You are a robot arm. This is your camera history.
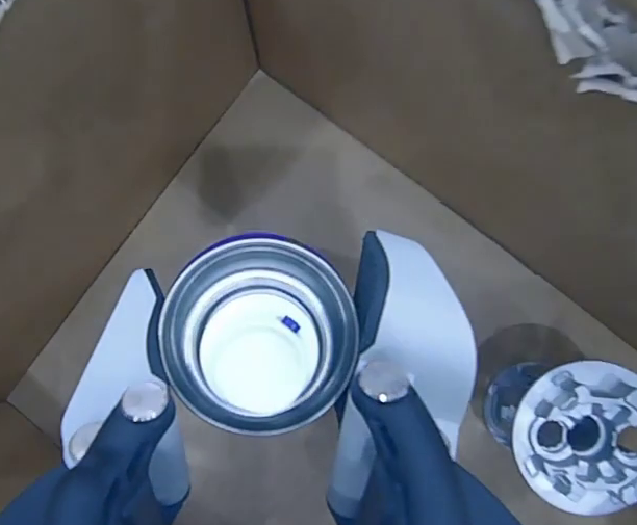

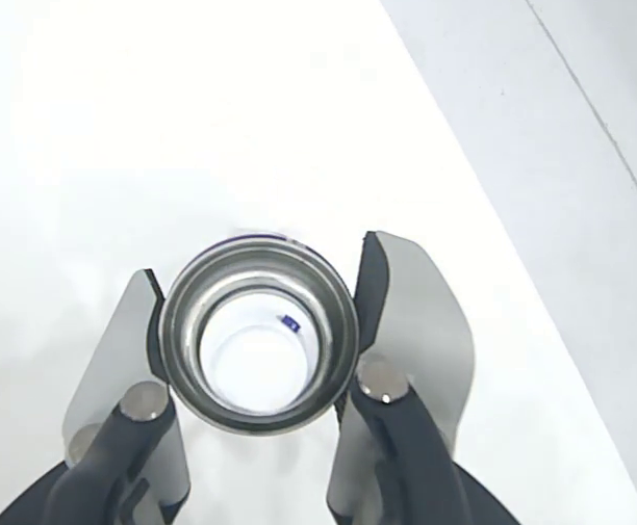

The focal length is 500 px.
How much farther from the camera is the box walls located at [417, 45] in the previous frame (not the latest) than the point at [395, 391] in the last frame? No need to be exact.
6cm.
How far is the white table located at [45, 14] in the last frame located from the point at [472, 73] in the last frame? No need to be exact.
~80cm.
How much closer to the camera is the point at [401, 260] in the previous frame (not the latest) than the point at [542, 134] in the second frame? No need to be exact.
78cm.
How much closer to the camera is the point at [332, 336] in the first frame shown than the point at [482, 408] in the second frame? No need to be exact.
12cm.
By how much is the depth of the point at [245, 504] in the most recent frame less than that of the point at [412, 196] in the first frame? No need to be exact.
4cm.
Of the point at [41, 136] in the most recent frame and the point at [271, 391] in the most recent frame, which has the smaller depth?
The point at [271, 391] in the most recent frame.
